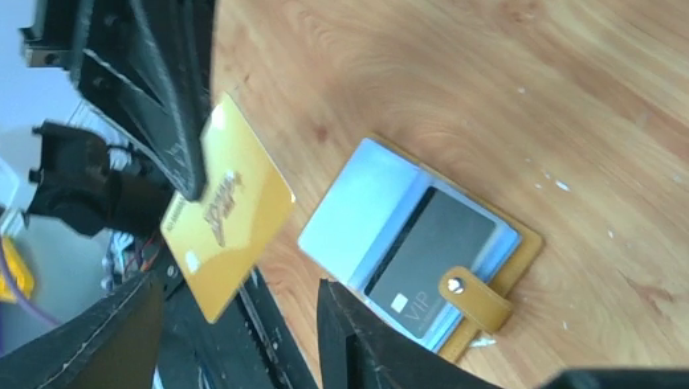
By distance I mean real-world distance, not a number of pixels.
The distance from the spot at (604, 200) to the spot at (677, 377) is 31.6 cm.
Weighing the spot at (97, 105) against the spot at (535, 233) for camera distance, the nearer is the spot at (97, 105).
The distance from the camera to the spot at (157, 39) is 21.0 cm.
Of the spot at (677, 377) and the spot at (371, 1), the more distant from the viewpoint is the spot at (371, 1).
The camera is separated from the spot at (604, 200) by 33.0 cm.
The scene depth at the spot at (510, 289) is 34.5 cm.
